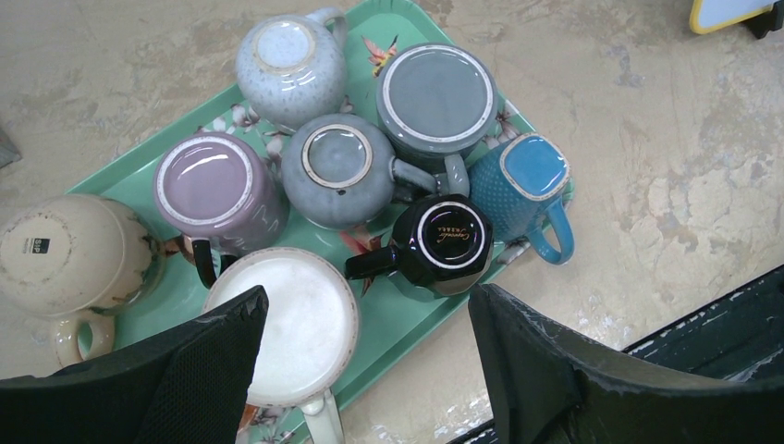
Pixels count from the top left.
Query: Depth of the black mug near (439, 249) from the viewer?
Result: 27.2 cm
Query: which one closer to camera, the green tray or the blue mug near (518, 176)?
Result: the blue mug
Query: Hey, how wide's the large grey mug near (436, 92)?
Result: 9.5 cm
